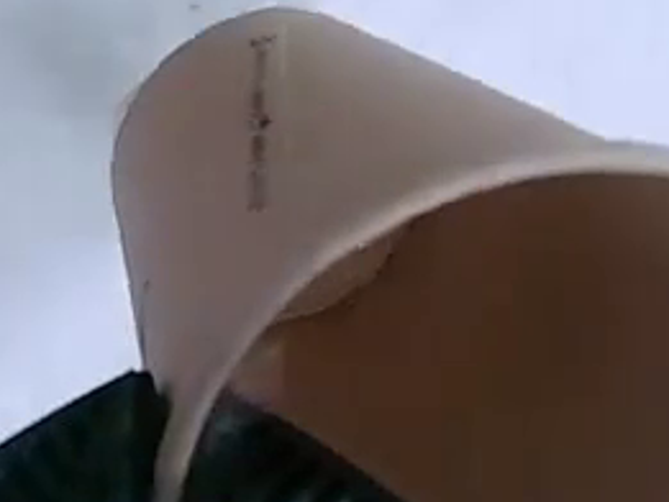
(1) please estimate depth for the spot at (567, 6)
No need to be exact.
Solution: 26 centimetres
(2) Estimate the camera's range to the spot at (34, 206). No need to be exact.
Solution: 22 centimetres
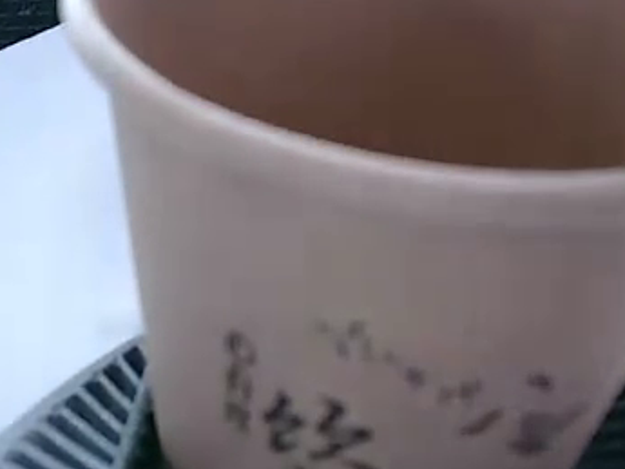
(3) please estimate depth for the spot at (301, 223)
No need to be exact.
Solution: 7 centimetres
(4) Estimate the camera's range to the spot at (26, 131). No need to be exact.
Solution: 38 centimetres
